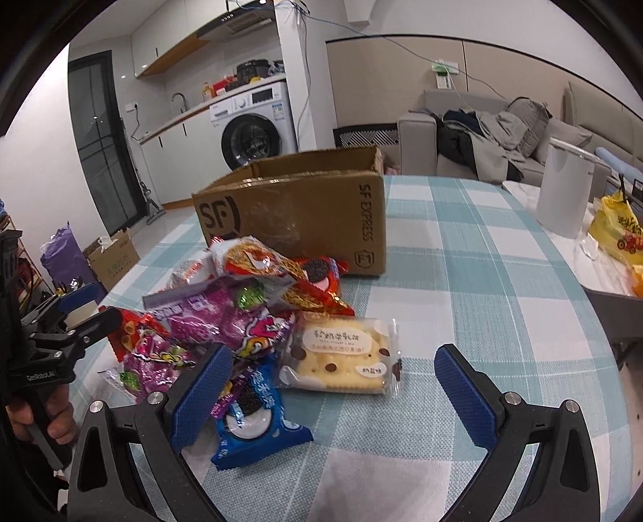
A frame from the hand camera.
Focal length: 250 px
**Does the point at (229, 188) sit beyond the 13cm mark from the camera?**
Yep.

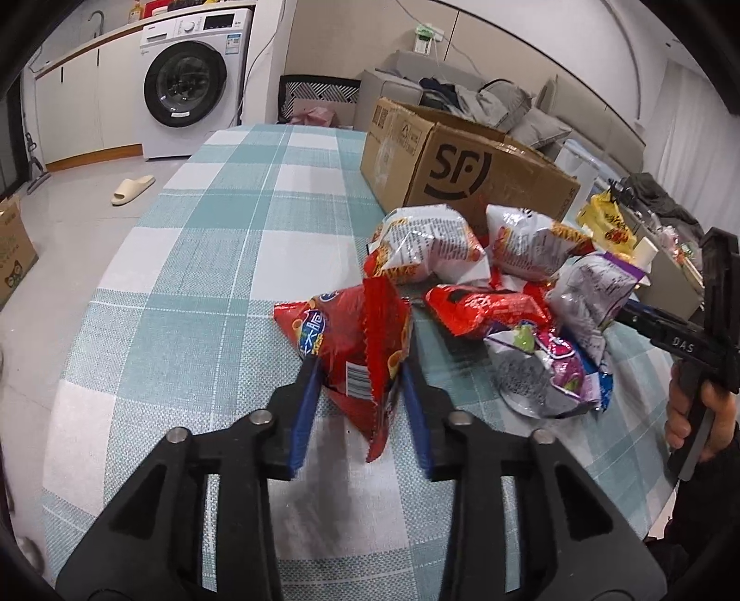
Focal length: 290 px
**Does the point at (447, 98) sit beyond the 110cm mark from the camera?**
Yep.

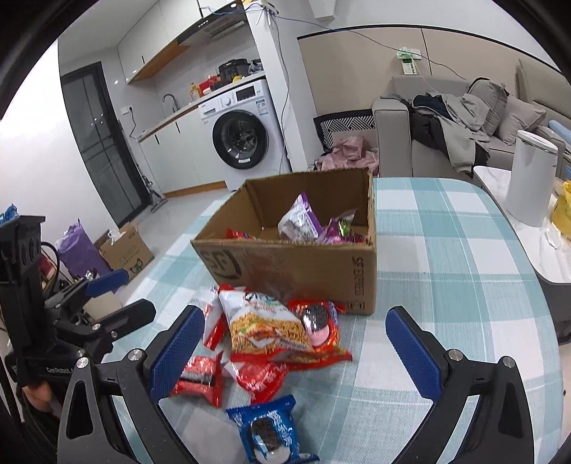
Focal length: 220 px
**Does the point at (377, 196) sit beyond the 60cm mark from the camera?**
Nope.

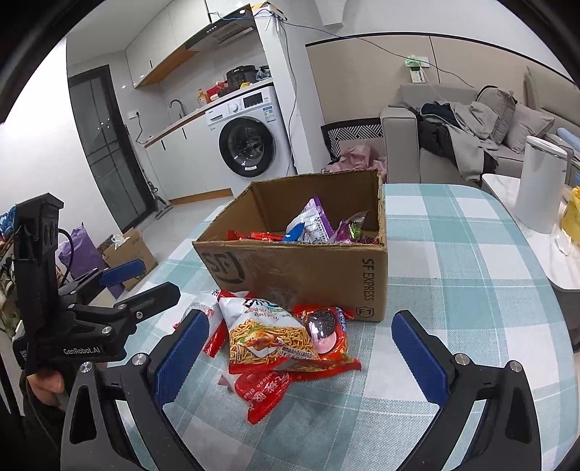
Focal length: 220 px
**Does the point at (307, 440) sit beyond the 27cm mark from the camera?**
Nope.

